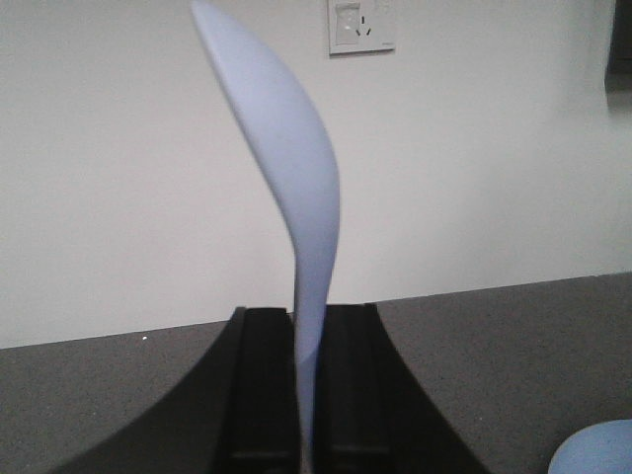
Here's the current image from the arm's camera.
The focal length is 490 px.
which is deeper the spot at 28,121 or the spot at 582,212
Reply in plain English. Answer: In terms of distance to the camera, between the spot at 28,121 and the spot at 582,212 the larger belongs to the spot at 582,212.
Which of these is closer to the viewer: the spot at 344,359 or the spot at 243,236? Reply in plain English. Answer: Of the spot at 344,359 and the spot at 243,236, the one in front from the camera's view is the spot at 344,359.
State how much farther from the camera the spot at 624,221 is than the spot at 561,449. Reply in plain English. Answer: The difference in camera distance, the spot at 624,221 minus the spot at 561,449, is 33.7 cm.
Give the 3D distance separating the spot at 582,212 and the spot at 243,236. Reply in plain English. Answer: The actual distance between the spot at 582,212 and the spot at 243,236 is close to 51.0 cm.
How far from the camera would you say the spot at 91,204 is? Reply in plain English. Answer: The scene depth at the spot at 91,204 is 63.3 cm.
